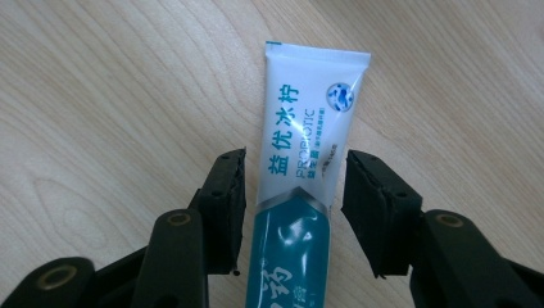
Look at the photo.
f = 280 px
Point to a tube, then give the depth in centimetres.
(302, 186), 12 centimeters

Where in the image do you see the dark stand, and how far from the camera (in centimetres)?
I don't see any dark stand in this image.

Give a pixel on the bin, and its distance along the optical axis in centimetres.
The camera can't see the bin from here.

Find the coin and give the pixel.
This image doesn't seem to have a coin in it.

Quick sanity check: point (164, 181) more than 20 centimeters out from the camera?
Nope.

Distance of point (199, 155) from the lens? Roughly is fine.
13 centimeters.

